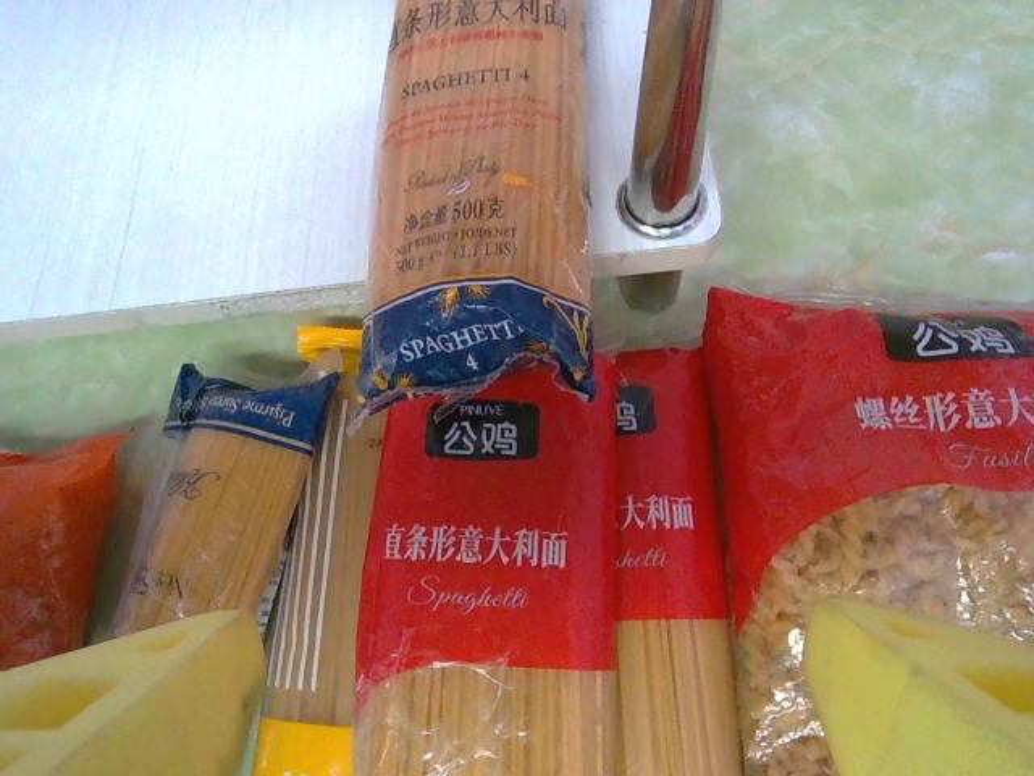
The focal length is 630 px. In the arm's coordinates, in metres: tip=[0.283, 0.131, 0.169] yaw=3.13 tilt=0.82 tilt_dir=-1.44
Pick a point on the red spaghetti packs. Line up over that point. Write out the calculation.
Red spaghetti packs: at (485, 566)
Going straight down, the gripper lands at: (589, 637)
Gap right in the image ≈ -0.031 m
Gap up in the image ≈ 0.023 m
Image right, in the arm's axes = (cos(yaw), sin(yaw)) = (cos(3.13), sin(3.13)) = (-1.000, 0.012)
Image up, in the arm's axes = (-sin(yaw), cos(yaw)) = (-0.012, -1.000)
Move = gap right × image right + gap up × image up = -0.031 × (-1.000, 0.012) + 0.023 × (-0.012, -1.000) = (0.031, -0.023) m
Target = tip + move = (0.283, 0.131) + (0.031, -0.023) = (0.314, 0.108) m
Length of the move = √(0.031² + (-0.023)²) = 0.039 m
Lined up before the move (within 0.02 m)? 0.039 ≥ 0.02, so no
